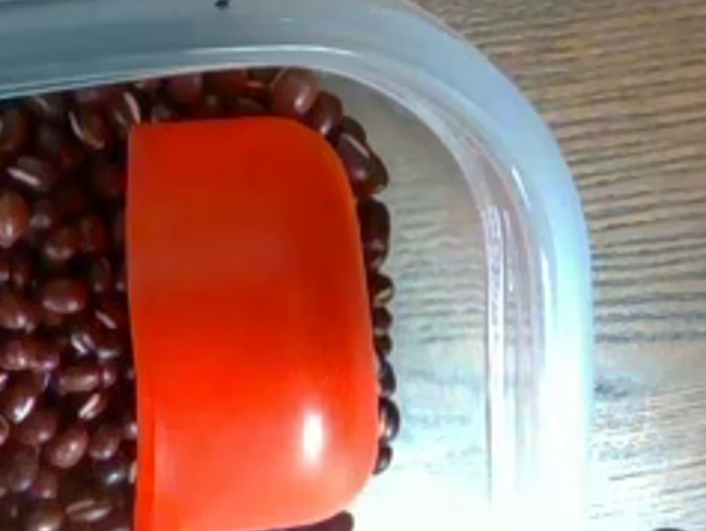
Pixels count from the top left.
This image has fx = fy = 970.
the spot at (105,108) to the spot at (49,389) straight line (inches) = 1.7
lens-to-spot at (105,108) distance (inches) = 5.3
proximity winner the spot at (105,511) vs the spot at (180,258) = spot at (180,258)
